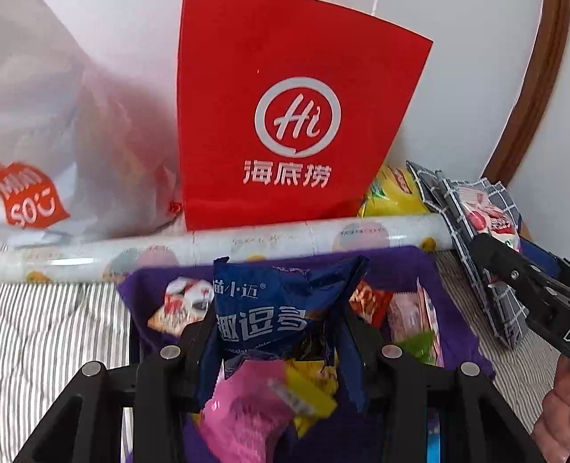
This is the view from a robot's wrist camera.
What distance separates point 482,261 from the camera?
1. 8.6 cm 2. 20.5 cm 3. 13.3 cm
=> 3
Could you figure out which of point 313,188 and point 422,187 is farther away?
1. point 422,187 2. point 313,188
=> 1
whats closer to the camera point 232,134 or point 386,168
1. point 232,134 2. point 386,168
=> 1
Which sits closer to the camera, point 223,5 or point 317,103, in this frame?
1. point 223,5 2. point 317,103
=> 1
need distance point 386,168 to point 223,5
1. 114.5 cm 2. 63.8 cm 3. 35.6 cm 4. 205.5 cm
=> 3
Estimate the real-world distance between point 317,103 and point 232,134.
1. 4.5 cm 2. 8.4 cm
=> 2
